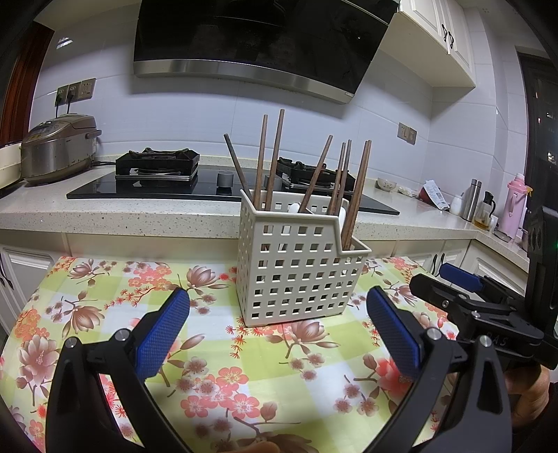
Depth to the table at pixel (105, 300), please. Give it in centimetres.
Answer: 21
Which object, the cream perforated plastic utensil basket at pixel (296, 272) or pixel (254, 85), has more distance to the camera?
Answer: pixel (254, 85)
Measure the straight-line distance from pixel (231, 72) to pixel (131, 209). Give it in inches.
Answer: 26
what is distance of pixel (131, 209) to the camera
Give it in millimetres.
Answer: 273
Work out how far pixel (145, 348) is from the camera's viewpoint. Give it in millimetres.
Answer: 63
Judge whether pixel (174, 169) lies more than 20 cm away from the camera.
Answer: Yep.
